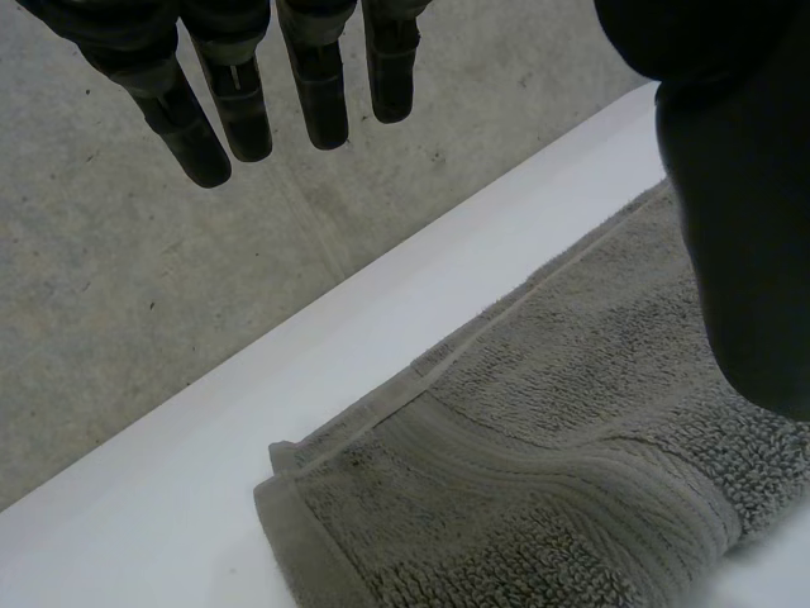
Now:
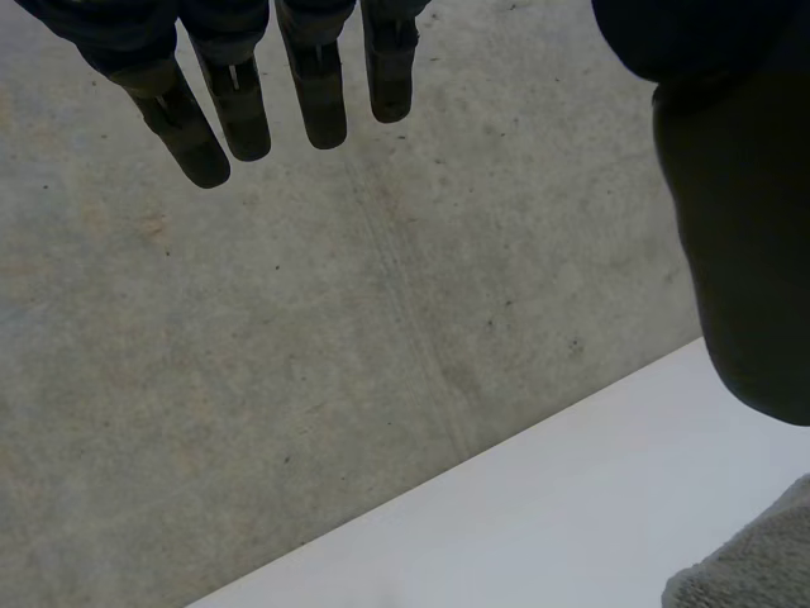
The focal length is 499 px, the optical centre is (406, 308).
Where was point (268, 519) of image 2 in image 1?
[146, 367]
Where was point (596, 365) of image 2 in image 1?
[460, 176]
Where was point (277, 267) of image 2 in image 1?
[88, 91]
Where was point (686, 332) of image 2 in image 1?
[542, 136]
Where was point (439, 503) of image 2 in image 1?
[316, 317]
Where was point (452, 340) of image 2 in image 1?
[310, 161]
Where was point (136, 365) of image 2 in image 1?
out of view
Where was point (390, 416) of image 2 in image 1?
[256, 247]
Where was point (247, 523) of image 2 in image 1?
[122, 374]
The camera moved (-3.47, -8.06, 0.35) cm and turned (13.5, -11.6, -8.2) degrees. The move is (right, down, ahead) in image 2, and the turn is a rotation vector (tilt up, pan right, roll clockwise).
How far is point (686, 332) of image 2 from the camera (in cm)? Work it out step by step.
Match in image 1: (542, 136)
Lens distortion: small
With the camera's turn undone = (542, 136) rotated by (-13.5, 11.6, 8.2) degrees = (665, 280)
Shift in y = 280 − 332 = -52 px
Pixels from centre = 280 − 308 = -28 px
Depth = (focal length × move down − pixels from centre × move ahead) / shift = (499 × (-8.06) − (-28) × 0.35) / (-52) = (-4021.94 − (-9.8)) / (-52) = -4012.14 / (-52) = 77.2 cm
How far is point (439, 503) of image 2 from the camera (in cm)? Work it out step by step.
Match in image 1: (316, 317)
Lens distortion: small
With the camera's turn undone = (316, 317) rotated by (-13.5, 11.6, 8.2) degrees = (408, 430)
Shift in y = 430 − 503 = -73 px
Pixels from centre = 430 − 308 = 122 px
Depth = (focal length × move down − pixels from centre × move ahead) / shift = (499 × (-8.06) − 122 × 0.35) / (-73) = (-4021.94 − 42.7) / (-73) = -4064.64 / (-73) = 55.7 cm
